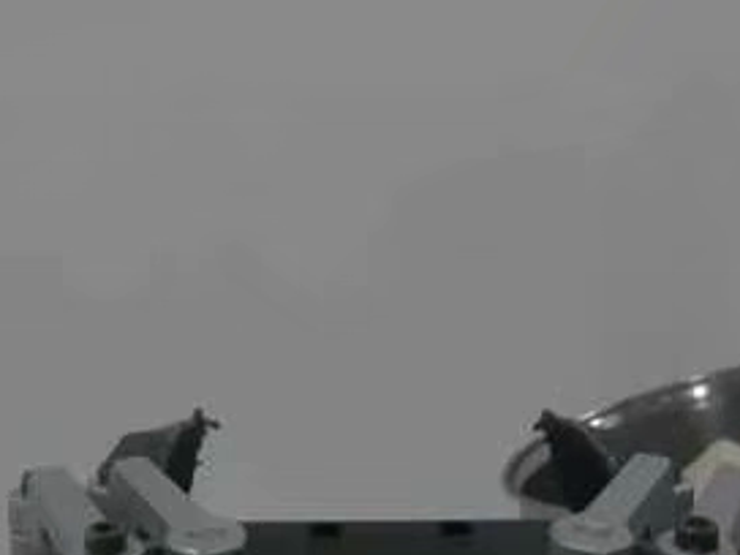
Query: From the camera, how far is point (673, 248)?
Result: approx. 0.726m
Query: does the camera sit more than 1m from point (112, 344)
Return a boolean.
Result: false
Query: What is the depth value of point (39, 91)?
Result: approx. 0.641m
Query: Let me know the depth of point (175, 406).
Result: approx. 0.659m
